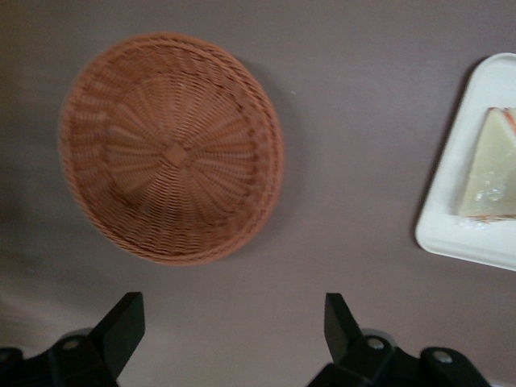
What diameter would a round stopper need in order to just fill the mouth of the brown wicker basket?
10.7 inches
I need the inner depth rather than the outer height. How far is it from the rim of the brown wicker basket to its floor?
1.7 inches
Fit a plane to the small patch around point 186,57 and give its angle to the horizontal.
59 deg
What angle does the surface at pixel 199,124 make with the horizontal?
2 deg
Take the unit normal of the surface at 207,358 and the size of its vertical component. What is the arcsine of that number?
90 deg
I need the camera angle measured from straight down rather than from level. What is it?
15 deg
